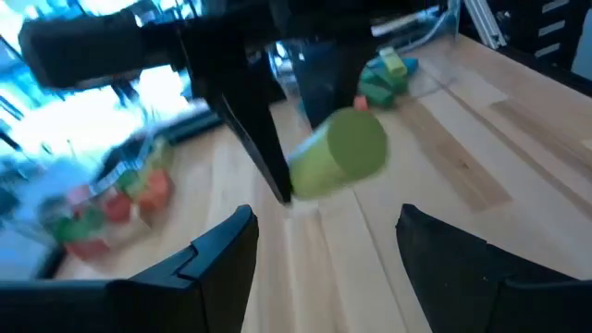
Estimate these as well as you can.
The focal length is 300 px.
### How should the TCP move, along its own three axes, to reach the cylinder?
Right: 7 mm; up: 21 mm; forward: 17 mm.

